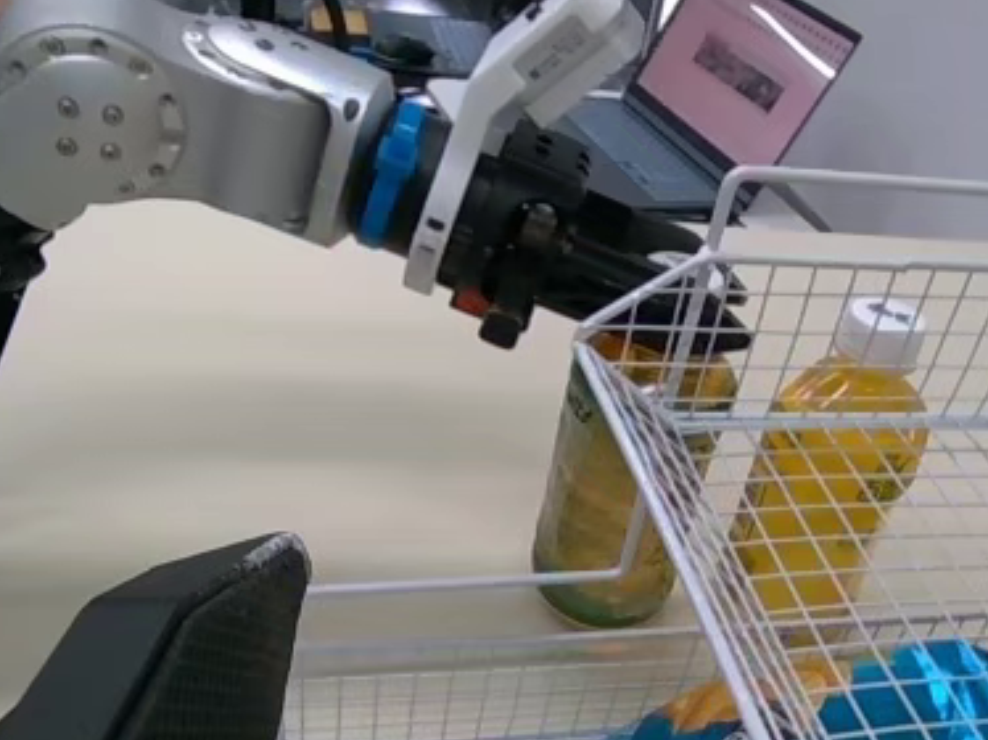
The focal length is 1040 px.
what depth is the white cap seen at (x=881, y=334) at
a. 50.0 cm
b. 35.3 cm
b. 35.3 cm
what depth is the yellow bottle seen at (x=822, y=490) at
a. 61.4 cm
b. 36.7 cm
b. 36.7 cm
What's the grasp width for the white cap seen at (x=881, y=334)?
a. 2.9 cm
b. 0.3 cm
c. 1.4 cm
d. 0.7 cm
a. 2.9 cm
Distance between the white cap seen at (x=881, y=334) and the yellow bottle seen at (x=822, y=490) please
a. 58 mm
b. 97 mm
a. 58 mm
